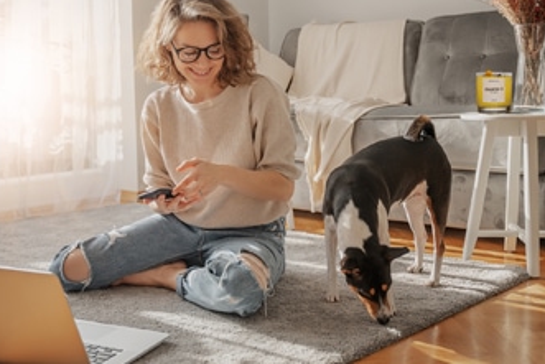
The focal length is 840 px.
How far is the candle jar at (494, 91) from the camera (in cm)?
241.4
